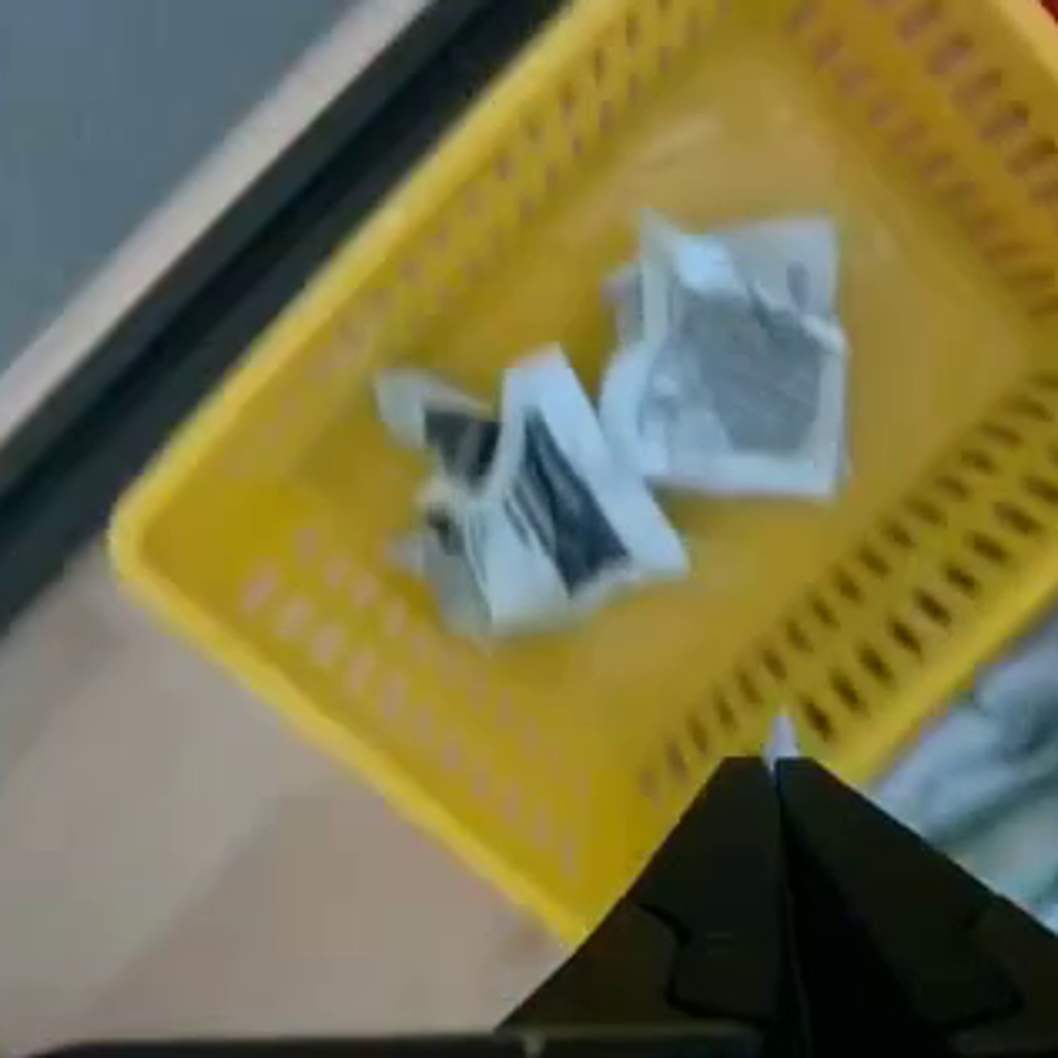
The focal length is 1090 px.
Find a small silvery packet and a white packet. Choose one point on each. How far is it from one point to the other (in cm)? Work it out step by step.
Small silvery packet: pixel (724, 390), depth ≈ 20.2 cm
White packet: pixel (544, 540), depth ≈ 20.3 cm
Gap in the image plane ≈ 4.4 cm
Depth gap = 20.3 − 20.2 = 0.1 cm
Straight-line distance = √(gap in the image plane² + depth gap²) = √(4.4² + 0.1²) = 4.4 cm
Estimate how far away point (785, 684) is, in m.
0.20
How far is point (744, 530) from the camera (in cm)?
21.8
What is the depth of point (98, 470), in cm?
19.4
